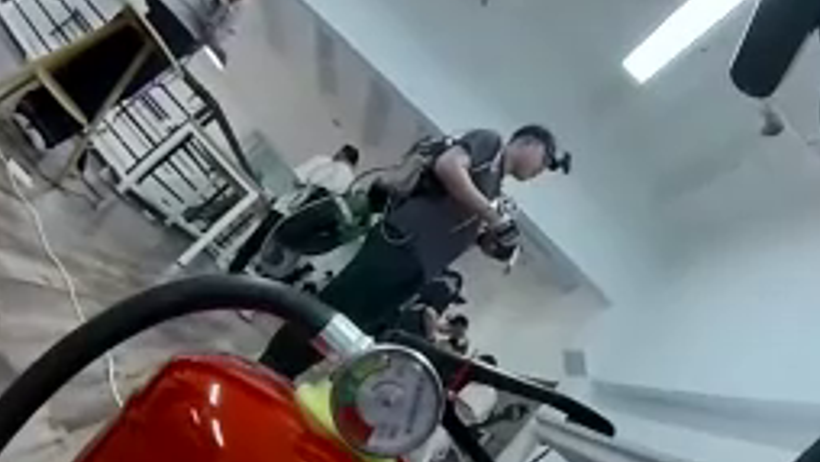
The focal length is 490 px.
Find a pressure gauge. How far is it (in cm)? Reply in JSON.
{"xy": [389, 392], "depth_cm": 15.5}
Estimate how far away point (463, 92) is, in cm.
387.9
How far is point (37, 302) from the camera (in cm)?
86.2
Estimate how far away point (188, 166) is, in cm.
384.9
